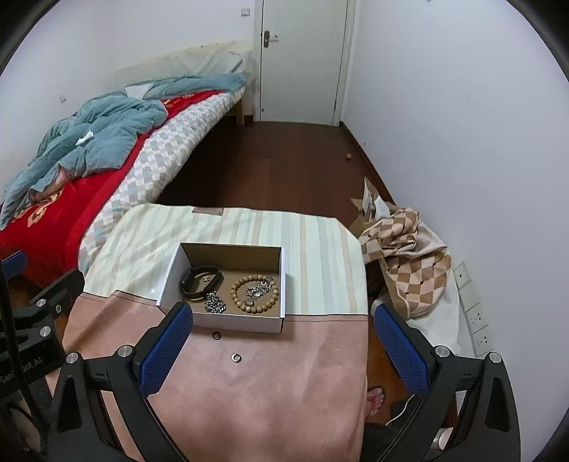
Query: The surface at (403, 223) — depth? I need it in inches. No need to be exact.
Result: 27
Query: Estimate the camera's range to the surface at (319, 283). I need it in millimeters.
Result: 383
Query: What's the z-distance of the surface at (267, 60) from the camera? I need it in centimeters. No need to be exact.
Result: 157
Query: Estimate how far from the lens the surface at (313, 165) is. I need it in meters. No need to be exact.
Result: 1.51
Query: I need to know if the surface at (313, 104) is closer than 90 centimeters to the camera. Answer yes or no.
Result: no
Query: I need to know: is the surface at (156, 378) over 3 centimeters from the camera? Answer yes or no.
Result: yes
